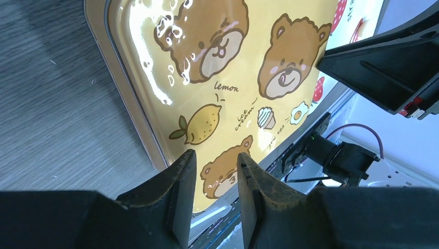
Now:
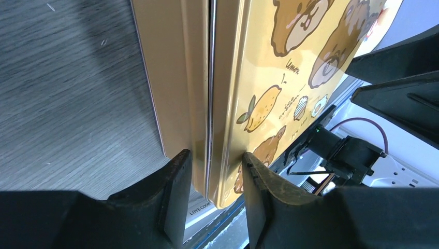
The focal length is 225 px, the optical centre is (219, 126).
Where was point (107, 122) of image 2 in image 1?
[101, 141]
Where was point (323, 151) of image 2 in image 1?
[320, 158]
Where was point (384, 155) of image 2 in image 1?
[378, 159]
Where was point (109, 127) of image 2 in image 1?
[103, 145]
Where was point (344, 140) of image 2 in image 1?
[339, 146]
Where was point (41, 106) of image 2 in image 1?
[48, 131]
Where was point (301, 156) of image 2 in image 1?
[301, 164]
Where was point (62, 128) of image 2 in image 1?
[65, 148]
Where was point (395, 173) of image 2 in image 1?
[389, 176]
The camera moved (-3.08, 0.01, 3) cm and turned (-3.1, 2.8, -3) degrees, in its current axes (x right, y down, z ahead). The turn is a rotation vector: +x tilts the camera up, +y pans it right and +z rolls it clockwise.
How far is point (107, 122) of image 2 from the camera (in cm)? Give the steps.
Match in image 1: (101, 141)
Lens distortion: small
With the camera's turn undone = (101, 141) rotated by (3.1, -2.8, 3) degrees = (86, 122)
Parallax in x = 86 - 107 = -21 px
Pixels from centre = 86 - 219 = -133 px
Depth = (focal length * move right - pixels from centre * move ahead) / parallax = (225 * (-3.08) - (-133) * 3) / (-21) = (-693 - (-399)) / (-21) = -294 / (-21) = 14.0 cm
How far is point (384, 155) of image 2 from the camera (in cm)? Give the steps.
Match in image 1: (378, 159)
Lens distortion: small
With the camera's turn undone = (378, 159) rotated by (3.1, -2.8, 3) degrees = (359, 153)
Parallax in x = 359 - 384 = -25 px
Pixels from centre = 359 - 219 = 140 px
Depth = (focal length * move right - pixels from centre * move ahead) / parallax = (225 * (-3.08) - 140 * 3) / (-25) = (-693 - 420) / (-25) = -1113 / (-25) = 44.5 cm
